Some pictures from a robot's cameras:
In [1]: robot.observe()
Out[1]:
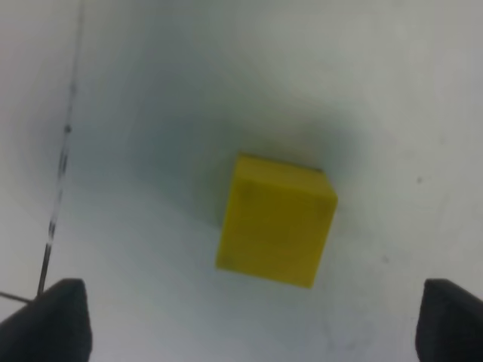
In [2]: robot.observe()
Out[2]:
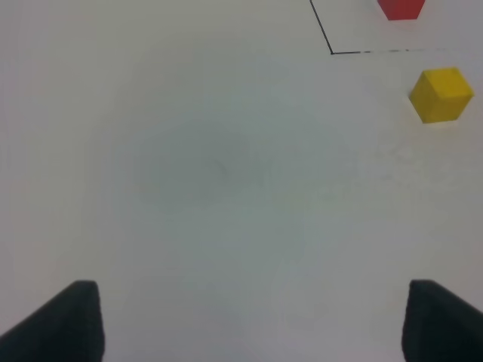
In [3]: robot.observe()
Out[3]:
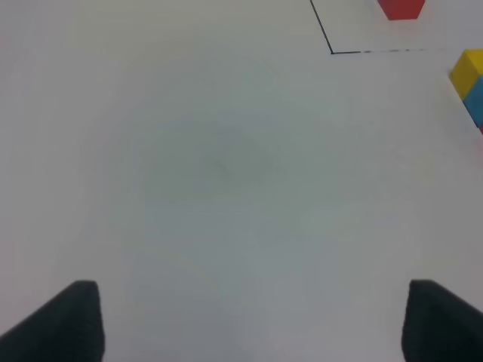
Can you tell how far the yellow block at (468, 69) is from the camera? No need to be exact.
About 46 cm.
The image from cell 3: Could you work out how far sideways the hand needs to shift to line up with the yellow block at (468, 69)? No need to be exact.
22 cm right, roughly.
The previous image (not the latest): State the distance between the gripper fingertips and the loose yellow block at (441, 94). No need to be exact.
I estimate 37 cm.
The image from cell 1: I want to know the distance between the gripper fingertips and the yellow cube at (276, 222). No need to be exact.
The yellow cube at (276, 222) is 3 cm away.
